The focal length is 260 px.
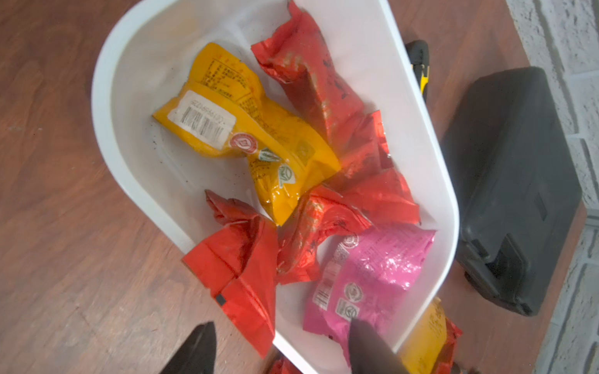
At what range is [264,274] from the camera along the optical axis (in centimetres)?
11.7

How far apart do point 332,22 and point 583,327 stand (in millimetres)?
784

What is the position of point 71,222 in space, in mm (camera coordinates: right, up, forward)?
(-131, -19, 142)

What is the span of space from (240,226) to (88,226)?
9.8 centimetres

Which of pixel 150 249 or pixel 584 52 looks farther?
pixel 584 52

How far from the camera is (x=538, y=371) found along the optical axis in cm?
58.0

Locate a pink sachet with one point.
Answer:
[365, 279]

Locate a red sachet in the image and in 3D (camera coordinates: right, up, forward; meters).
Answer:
(241, 270), at (-0.025, -0.033, 0.110)

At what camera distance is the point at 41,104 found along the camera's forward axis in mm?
128

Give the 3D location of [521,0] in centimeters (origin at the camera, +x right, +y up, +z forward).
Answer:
(29.2, 23.2, 35.7)

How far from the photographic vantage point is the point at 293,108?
0.626ft

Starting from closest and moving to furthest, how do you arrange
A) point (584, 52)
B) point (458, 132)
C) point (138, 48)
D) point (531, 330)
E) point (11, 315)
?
point (138, 48), point (11, 315), point (458, 132), point (584, 52), point (531, 330)

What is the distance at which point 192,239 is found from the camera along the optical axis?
11.4cm

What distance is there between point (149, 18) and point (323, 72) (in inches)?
3.87

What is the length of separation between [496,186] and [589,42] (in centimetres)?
29.0

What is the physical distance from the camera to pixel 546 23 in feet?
1.200

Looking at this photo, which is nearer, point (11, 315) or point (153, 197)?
point (153, 197)

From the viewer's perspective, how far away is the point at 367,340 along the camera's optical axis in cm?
8.2

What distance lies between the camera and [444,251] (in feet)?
0.731
